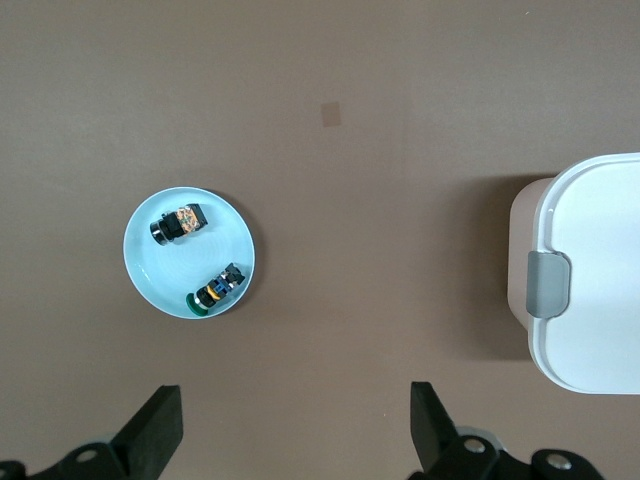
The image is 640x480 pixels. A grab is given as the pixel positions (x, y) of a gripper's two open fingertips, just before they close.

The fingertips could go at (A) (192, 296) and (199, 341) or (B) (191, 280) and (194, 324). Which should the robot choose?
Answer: B

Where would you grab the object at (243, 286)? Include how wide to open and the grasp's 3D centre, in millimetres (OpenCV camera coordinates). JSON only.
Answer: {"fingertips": [[203, 276], [224, 316]], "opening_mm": 65, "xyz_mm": [-154, 75, 548]}

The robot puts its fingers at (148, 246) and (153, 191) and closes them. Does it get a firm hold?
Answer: No

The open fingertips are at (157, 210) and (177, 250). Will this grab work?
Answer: Yes

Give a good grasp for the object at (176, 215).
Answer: [[171, 203], [190, 241]]

